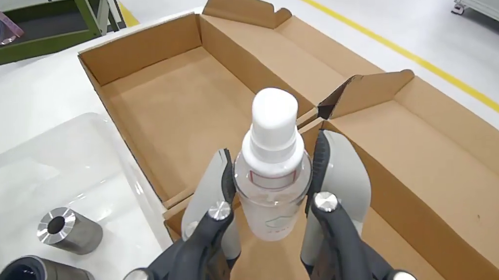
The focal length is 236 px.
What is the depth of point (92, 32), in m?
0.774
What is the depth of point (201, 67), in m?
0.431
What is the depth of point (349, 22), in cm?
175.5
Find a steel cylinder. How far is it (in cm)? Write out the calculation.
Location: (68, 230)
Edge pixels: (64, 250), (76, 211)
Apparent span = √((76 − 64)² + (250 − 211)²) = 41 px
Physical span ≈ 4.1 cm
Distance = focal length × physical span ÷ apparent span = 236 × 4.1 ÷ 41 = 23.6 cm
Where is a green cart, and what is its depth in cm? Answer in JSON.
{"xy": [34, 14], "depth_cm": 87.8}
